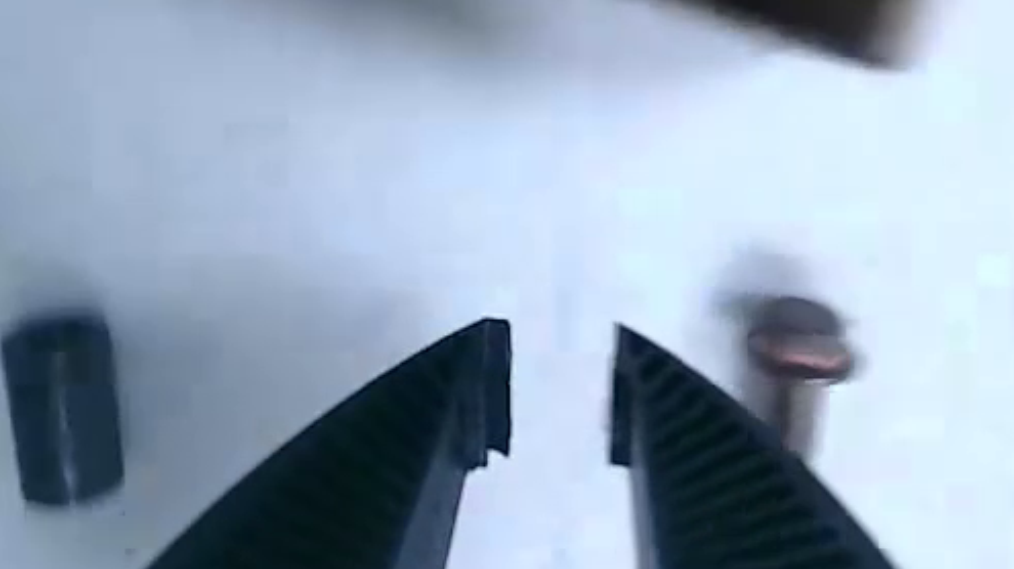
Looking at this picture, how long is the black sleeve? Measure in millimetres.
about 35 mm
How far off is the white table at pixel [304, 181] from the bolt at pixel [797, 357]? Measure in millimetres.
about 94 mm
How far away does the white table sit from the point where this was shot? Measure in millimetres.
about 169 mm
